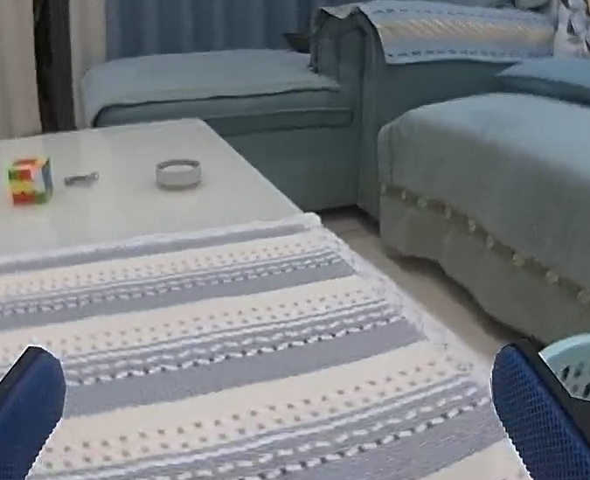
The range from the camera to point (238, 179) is 0.8 m.
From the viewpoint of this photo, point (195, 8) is 2.2 m away.
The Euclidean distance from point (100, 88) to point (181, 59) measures 0.5 m.
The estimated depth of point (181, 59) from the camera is 1.9 m.
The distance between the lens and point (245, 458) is 0.3 m.
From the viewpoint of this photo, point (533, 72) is 1.3 m away.
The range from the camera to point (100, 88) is 1.4 m.
